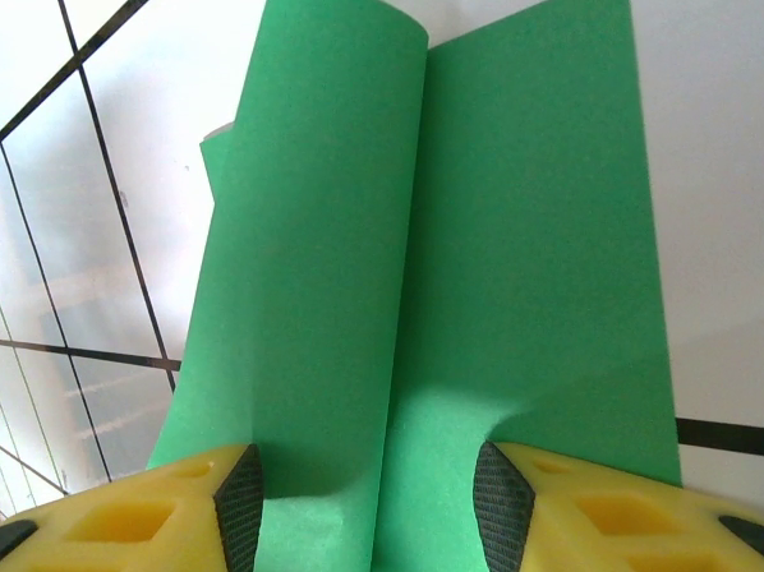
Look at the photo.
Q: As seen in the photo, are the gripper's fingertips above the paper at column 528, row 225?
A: no
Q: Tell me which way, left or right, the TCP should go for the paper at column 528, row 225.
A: right
